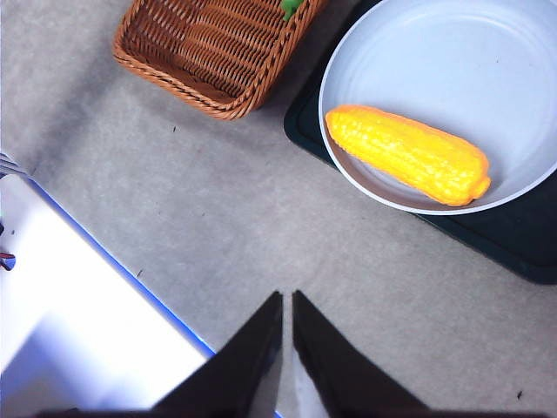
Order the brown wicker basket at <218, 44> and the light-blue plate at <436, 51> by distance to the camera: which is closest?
The light-blue plate.

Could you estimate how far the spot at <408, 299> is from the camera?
31.1 centimetres.

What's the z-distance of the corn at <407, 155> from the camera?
29.2 centimetres.

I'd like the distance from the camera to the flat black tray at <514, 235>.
29.1 centimetres.

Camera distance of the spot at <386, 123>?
30.6 centimetres.

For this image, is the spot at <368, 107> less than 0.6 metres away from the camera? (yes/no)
Yes.

